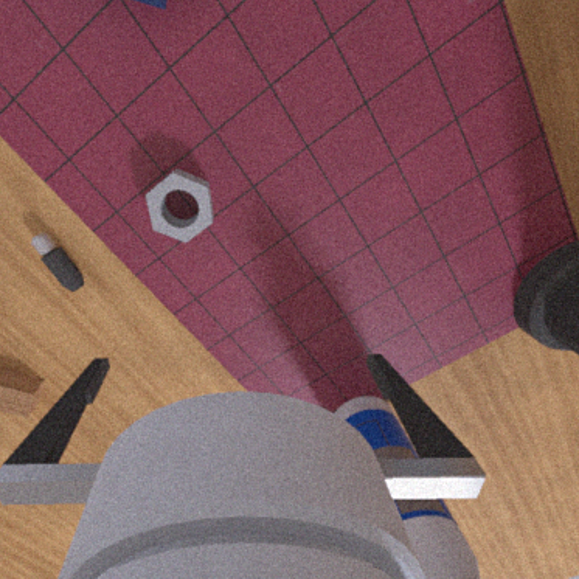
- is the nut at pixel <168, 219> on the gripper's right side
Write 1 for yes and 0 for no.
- 0
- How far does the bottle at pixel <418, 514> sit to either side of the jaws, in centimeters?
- right by 11.6 cm
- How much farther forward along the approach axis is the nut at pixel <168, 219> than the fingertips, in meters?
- roughly 0.111 m
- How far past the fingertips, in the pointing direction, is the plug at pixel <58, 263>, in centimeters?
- roughly 10.8 cm
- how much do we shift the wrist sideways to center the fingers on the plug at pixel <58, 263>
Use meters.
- left by 0.122 m
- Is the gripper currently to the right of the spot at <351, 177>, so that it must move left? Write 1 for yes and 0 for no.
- 0
